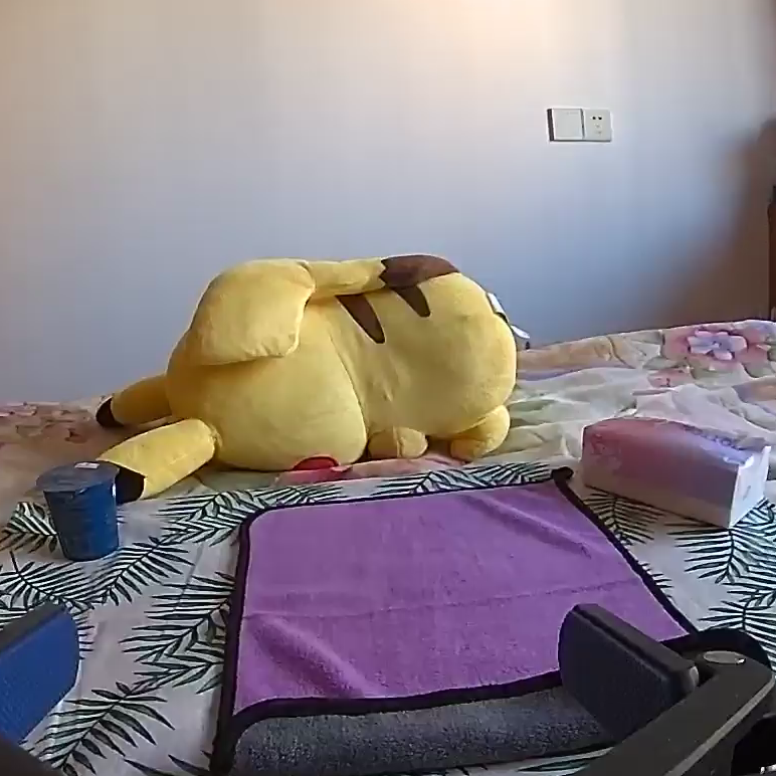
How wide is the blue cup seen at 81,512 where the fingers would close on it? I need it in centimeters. 5.6 centimeters
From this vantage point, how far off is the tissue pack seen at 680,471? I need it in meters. 0.558 meters
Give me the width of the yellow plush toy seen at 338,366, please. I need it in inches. 8.2 inches
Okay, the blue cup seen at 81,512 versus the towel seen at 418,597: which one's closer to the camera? The towel
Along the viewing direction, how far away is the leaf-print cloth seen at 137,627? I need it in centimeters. 47.5 centimeters
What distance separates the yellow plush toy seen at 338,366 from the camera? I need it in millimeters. 771 millimeters
